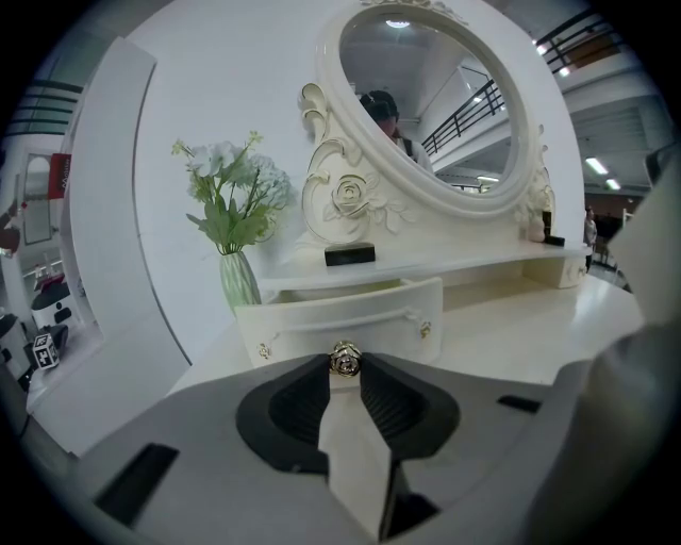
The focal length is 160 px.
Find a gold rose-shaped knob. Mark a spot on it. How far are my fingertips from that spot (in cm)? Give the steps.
Where the fingertips would meet: pixel (354, 346), depth ≈ 11.0 cm
Gold rose-shaped knob: pixel (343, 359), depth ≈ 8.7 cm
Forward = object depth − fingertip depth = 8.7 − 11.0 = -2.3 cm
Right of the fingertips ≈ -0.8 cm
Down from the fingertips ≈ -0.3 cm
Straight-line distance = √(forward² + right² + down²) = √((-2.3)² + (-0.8)² + (-0.3)²) = 2.5 cm
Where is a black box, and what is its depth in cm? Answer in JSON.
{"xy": [350, 254], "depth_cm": 19.4}
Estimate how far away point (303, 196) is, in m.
0.255
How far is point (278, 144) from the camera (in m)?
0.238
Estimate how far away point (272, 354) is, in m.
0.102
